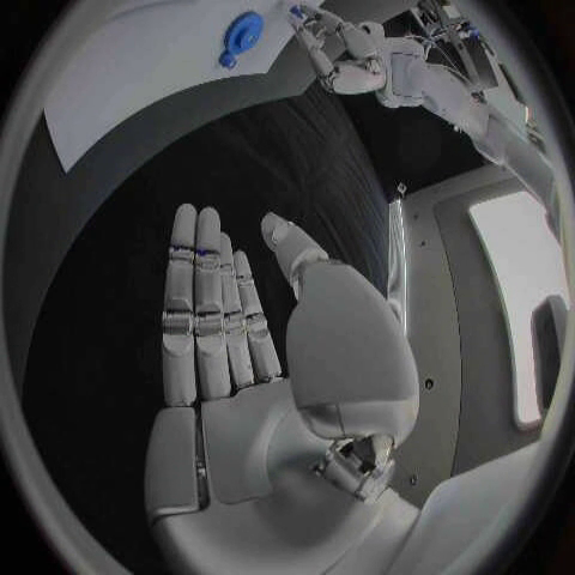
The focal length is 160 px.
- Is the spot at column 422, row 261 more remote from the camera than the spot at column 377, row 145?
- Nope
- Is the spot at column 423, row 242 more remote from the camera than the spot at column 320, row 179?
- Yep
- Is the spot at column 418, row 193 more remote from the camera than the spot at column 424, row 308?
- Yep
